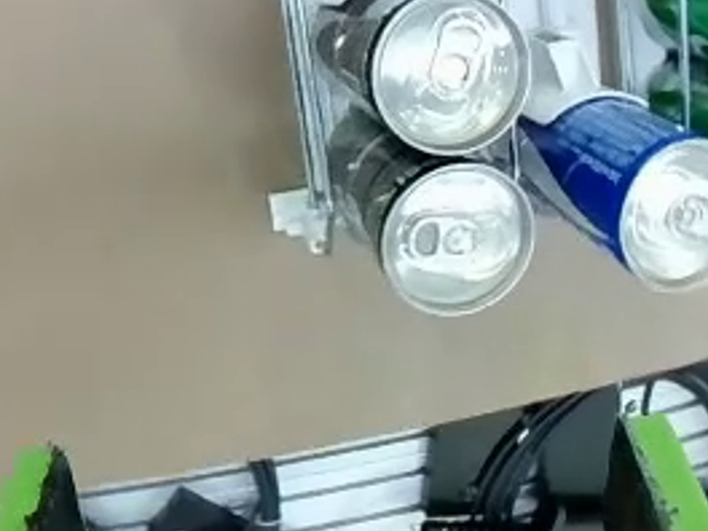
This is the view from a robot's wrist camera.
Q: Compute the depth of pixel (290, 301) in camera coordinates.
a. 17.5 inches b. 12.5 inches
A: a.
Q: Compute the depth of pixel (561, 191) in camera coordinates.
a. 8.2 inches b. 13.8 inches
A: b.
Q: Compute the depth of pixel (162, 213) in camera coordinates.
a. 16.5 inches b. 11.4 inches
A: a.
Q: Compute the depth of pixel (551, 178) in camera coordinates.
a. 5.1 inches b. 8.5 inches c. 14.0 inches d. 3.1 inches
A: c.
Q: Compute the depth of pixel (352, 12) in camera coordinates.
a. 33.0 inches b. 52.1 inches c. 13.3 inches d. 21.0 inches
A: c.
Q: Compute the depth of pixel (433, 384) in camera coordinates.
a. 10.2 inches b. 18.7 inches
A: b.
